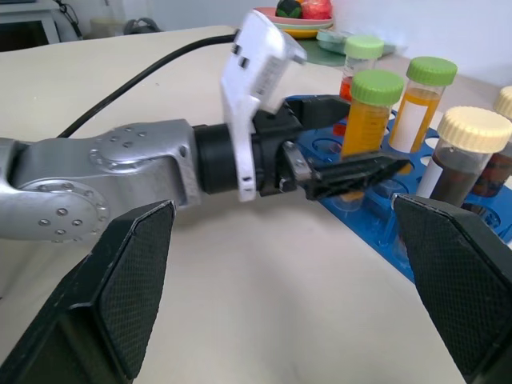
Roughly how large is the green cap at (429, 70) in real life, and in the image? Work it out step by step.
True span: about 3.3 cm
Edges: (409, 65), (453, 77)
Apparent span = sqrt((453 - 409)^2 + (77 - 65)^2) = 46 px
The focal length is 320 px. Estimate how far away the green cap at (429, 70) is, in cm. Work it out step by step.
Depth = focal length * true span / apparent span = 320 * 3.3 / 46 = 23.0 cm
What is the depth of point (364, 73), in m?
0.222
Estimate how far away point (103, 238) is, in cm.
7.0
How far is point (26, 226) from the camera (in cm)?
17.1
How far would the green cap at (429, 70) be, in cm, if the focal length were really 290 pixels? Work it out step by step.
Depth = focal length * true span / apparent span = 290 * 3.3 / 46 = 20.8 cm
